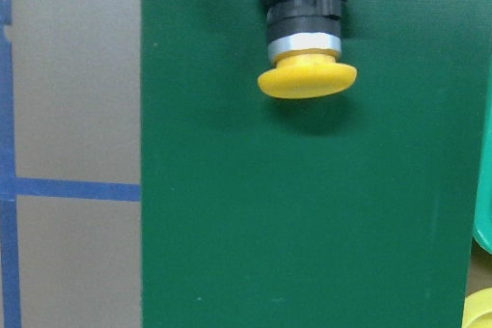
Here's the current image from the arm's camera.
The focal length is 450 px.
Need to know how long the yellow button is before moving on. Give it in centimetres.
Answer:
3.8
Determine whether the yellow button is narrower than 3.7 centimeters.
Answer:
yes
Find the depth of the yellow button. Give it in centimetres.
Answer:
16.4
